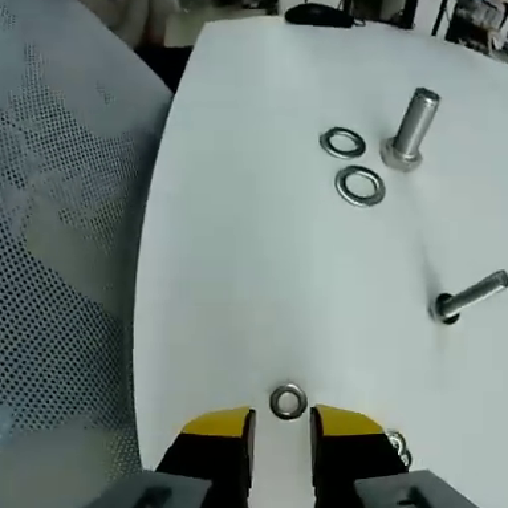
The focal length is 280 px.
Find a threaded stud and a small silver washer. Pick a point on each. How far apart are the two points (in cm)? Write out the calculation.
Threaded stud: at (411, 126), depth: about 15.0 cm
Small silver washer: at (287, 401), depth: about 14.2 cm
Offset in the image plane: about 19.0 cm
Depth offset = 15.0 - 14.2 = 0.8 cm
Total distance = sqrt(offset in the image plane^2 + depth offset^2) = sqrt(19.0^2 + 0.8^2) = 19.0 cm
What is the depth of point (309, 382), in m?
0.145
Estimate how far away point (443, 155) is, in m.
0.198
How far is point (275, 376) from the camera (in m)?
0.147
